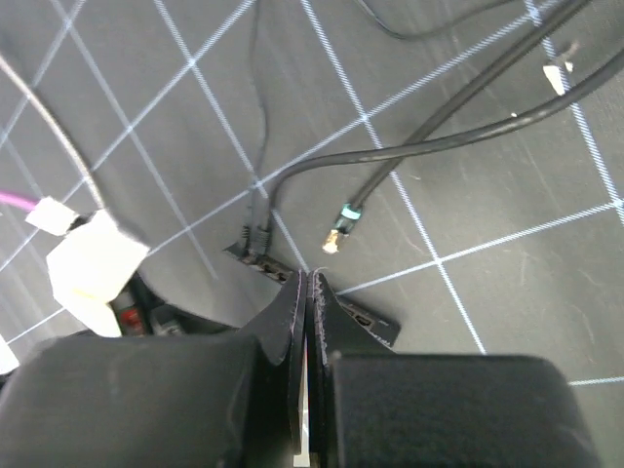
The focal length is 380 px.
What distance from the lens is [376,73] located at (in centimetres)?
23.6

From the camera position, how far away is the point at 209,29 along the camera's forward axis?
0.920 ft

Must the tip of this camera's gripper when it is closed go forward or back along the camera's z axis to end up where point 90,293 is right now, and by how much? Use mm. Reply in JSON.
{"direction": "forward", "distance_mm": 53}

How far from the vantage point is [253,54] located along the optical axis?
27.0 centimetres

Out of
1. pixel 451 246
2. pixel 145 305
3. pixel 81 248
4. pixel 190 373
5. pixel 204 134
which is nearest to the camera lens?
pixel 190 373

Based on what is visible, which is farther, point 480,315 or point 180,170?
point 180,170

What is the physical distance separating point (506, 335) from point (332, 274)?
0.429 ft

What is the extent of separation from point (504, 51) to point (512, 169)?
2.52 inches

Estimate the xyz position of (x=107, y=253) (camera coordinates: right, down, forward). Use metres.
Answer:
(-0.110, 0.011, 0.203)

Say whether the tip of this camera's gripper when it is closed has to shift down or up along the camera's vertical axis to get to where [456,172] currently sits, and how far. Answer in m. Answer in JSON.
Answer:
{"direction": "up", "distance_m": 0.056}

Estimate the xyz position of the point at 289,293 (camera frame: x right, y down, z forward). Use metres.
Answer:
(-0.007, 0.018, 0.115)

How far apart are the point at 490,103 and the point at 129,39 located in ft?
0.952

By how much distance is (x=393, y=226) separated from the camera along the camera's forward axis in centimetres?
26.7

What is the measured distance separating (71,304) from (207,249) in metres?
0.169

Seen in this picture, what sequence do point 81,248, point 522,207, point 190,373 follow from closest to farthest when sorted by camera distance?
point 190,373 < point 81,248 < point 522,207

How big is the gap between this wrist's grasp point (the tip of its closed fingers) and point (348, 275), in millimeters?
154

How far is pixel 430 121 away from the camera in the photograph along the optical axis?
0.759 feet

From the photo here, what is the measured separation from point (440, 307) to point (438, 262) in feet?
0.116

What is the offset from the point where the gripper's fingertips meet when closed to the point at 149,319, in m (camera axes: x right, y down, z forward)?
(-0.099, 0.035, 0.086)

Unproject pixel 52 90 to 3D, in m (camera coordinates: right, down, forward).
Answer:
(-0.269, -0.148, 0.389)

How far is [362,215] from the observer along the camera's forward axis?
275 mm

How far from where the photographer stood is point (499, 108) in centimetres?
21.2

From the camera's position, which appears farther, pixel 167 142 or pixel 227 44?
pixel 167 142

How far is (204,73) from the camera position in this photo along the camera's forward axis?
0.296m

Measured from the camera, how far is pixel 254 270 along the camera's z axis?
1.130 feet

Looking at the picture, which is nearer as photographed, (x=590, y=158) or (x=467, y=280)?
(x=590, y=158)

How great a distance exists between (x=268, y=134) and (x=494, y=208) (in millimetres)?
166
